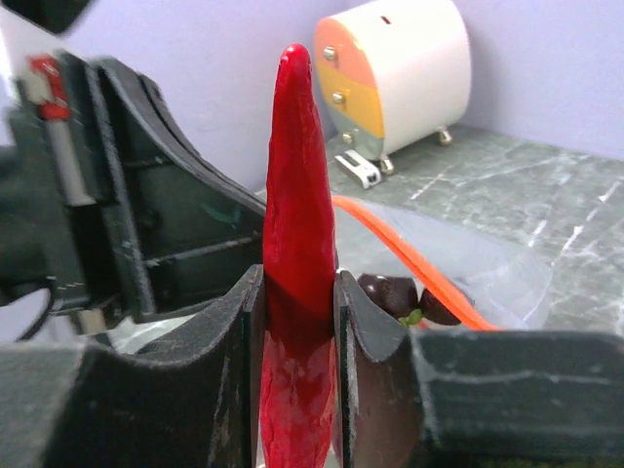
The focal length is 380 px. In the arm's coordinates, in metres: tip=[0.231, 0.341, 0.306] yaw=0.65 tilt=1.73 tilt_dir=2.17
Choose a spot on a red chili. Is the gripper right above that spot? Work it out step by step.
Red chili: at (297, 399)
Spot straight below the gripper: (311, 274)
Gap right in the image ≈ -0.011 m
Gap up in the image ≈ -0.039 m
Image right, in the arm's axes = (cos(yaw), sin(yaw)) = (cos(0.65), sin(0.65)) = (0.796, 0.605)
Image up, in the arm's axes = (-sin(yaw), cos(yaw)) = (-0.605, 0.796)
Move = gap right × image right + gap up × image up = -0.011 × (0.796, 0.605) + (-0.039) × (-0.605, 0.796) = (0.015, -0.038) m
Goal = tip + move = (0.231, 0.341) + (0.015, -0.038) = (0.246, 0.303) m
Length of the move = √(0.015² + (-0.038)²) = 0.041 m
Lined up (within 0.02 m)? 0.041 ≥ 0.02, so no
